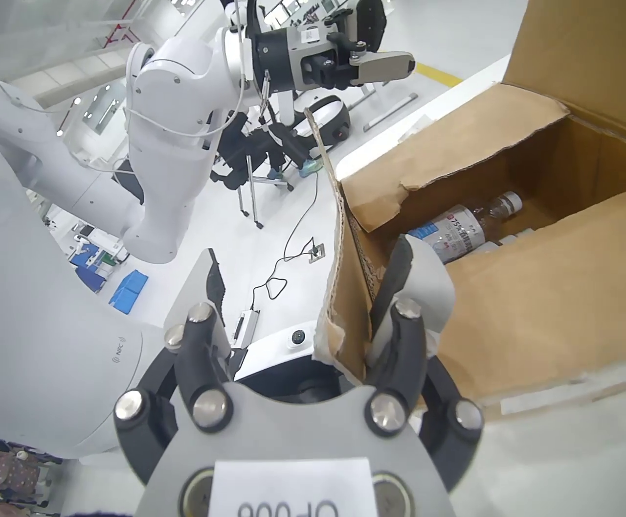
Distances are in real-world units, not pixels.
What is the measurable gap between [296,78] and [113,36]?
8.374m

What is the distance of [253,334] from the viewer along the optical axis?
1479 mm

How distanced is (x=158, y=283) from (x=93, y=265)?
241.8cm

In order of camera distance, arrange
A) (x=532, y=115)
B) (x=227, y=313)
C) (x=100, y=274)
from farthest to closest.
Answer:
(x=100, y=274) > (x=227, y=313) > (x=532, y=115)

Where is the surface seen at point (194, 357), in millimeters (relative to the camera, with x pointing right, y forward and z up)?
(-33, 71, -32)

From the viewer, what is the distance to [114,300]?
3.140 metres

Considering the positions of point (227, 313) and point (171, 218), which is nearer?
point (171, 218)

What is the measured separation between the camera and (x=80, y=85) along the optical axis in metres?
4.787

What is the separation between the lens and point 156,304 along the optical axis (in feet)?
8.967

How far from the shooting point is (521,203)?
283 mm

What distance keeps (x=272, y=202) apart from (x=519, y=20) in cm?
256.5

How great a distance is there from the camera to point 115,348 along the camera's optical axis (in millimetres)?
332

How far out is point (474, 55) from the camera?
1.667 meters

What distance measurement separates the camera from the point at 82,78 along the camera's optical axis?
4.764m

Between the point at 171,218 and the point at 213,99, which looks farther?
the point at 171,218

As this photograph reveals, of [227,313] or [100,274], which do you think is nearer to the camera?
[227,313]

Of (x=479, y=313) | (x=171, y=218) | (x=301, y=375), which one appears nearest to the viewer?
(x=479, y=313)

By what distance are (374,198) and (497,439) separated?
0.281 metres

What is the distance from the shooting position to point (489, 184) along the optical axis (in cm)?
31.9

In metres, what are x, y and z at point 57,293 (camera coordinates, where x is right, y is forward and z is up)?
(-0.317, 0.289, -0.054)

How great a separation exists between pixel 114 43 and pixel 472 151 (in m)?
8.600

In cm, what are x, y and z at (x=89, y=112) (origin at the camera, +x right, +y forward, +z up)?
(-496.1, 514.7, 322.5)

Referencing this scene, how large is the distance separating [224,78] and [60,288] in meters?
0.335
